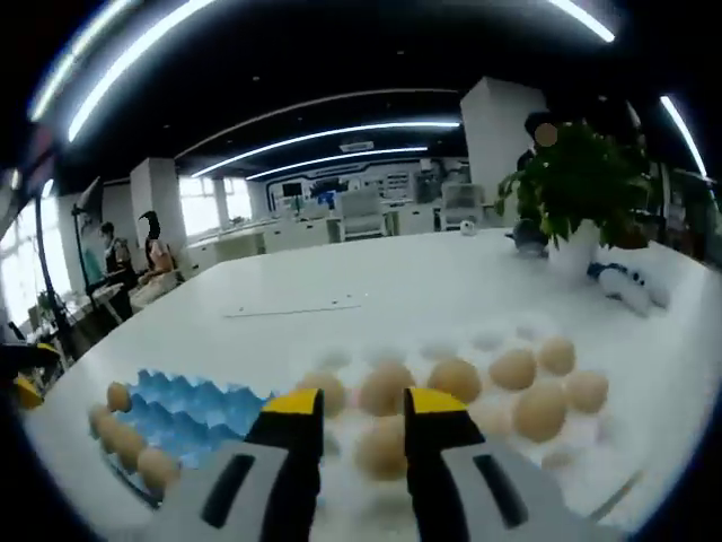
How far off is the spot at pixel x=328, y=280 from the spot at pixel x=434, y=117 (m)? Answer in a sentence. Answer: They're about 5.057 metres apart.
please estimate depth for the spot at pixel x=235, y=243
In m, please. Answer in a sentence. Answer: I'd say 2.957 metres.
which is nearer, the spot at pixel x=251, y=376 or the spot at pixel x=205, y=421
Answer in a sentence. Answer: The spot at pixel x=205, y=421 is closer to the camera.
How much extra distance from the camera does the spot at pixel x=368, y=236 have compared with the spot at pixel x=328, y=280 (m)? Tell me briefly. Answer: Approximately 1.953 metres.
which is deeper the spot at pixel x=208, y=339 or the spot at pixel x=434, y=117
Tell me briefly. Answer: The spot at pixel x=434, y=117, I'd say.
